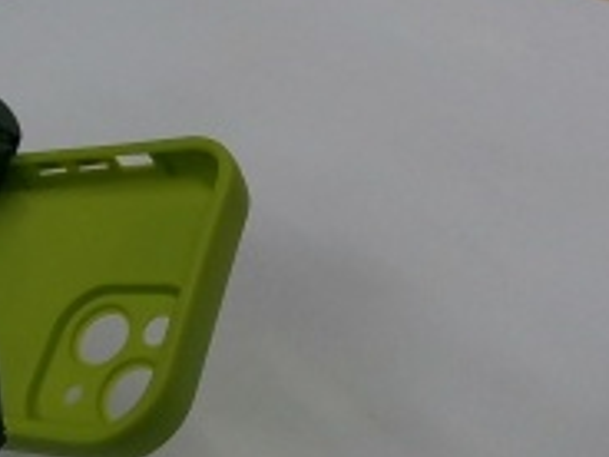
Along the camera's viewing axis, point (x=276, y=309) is 11 in out.
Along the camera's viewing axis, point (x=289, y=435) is 9 in out.
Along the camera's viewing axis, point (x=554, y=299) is 11 in out.
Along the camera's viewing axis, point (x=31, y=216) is 7 in out.
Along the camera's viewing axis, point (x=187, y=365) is 6 in out.
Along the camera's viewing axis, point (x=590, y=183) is 13 in out.
